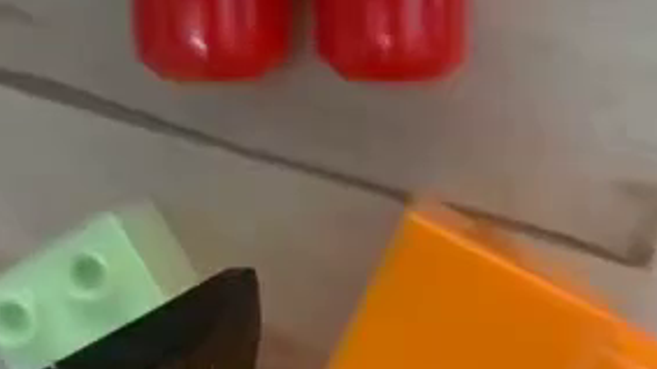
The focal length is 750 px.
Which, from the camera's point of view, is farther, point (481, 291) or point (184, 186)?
point (184, 186)

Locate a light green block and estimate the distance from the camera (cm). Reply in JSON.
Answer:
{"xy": [84, 295], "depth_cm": 13.8}

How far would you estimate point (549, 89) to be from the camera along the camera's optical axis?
141mm

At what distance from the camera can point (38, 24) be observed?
159mm

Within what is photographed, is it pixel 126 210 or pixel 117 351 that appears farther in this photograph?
pixel 126 210

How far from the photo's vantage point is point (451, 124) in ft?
0.48

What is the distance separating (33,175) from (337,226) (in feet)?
0.20

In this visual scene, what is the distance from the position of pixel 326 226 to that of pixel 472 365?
1.83 inches

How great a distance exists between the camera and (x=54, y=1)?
0.16 metres

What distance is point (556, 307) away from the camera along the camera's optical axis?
0.11 m

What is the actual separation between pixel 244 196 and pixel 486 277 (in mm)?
58

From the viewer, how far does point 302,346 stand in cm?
15.5

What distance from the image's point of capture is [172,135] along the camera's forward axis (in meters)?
0.16

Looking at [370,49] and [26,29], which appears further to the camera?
[26,29]

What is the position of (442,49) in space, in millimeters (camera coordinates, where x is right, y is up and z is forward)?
(19, 22, 124)

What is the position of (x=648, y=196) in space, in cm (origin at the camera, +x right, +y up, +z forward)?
(6.2, -0.2, 13.9)

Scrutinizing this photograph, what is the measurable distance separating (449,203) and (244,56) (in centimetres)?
4.8

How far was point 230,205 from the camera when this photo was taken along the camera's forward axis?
0.15 meters
